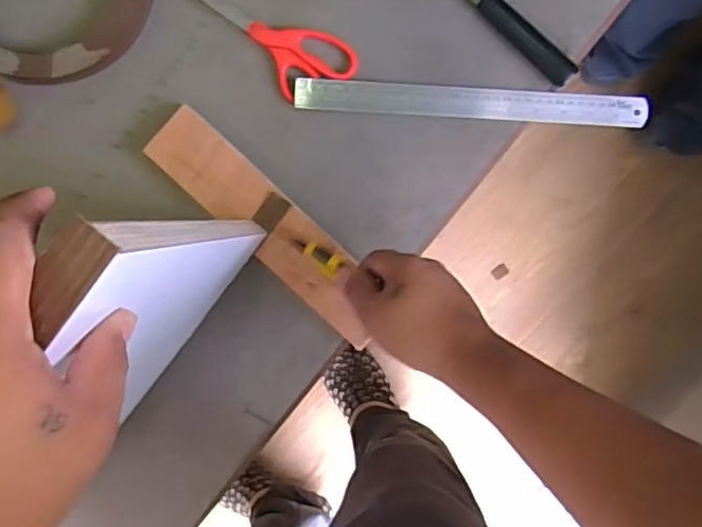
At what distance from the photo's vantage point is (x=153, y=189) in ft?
1.872

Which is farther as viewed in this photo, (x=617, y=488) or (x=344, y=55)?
(x=344, y=55)

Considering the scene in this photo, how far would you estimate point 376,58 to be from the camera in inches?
22.14

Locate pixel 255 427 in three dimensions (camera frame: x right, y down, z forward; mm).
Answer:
(-93, 158, 585)

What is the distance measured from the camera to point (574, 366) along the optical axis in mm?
1156

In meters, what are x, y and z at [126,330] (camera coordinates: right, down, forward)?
(-0.102, 0.030, 0.273)

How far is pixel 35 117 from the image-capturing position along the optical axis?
1.826ft

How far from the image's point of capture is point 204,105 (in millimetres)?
570

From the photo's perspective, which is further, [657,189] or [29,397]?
[657,189]

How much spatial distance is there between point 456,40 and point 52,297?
44.5cm

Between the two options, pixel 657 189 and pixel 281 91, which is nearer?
pixel 281 91

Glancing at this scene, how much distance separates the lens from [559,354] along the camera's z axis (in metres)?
1.149

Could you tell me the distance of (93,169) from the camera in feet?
1.843

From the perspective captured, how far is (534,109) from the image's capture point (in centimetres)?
56.9

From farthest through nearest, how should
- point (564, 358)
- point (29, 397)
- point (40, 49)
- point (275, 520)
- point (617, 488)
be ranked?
point (564, 358), point (275, 520), point (40, 49), point (617, 488), point (29, 397)

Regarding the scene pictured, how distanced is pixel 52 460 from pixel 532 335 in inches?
40.66

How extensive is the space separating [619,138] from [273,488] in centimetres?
87.5

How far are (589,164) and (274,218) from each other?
741 millimetres

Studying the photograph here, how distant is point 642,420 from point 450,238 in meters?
0.783

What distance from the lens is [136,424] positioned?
57.2 centimetres

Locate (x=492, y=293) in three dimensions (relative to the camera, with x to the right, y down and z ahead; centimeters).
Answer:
(27.0, 5.6, 116.6)

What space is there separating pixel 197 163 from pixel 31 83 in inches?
6.78

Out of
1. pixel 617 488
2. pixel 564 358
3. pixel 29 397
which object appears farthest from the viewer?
pixel 564 358
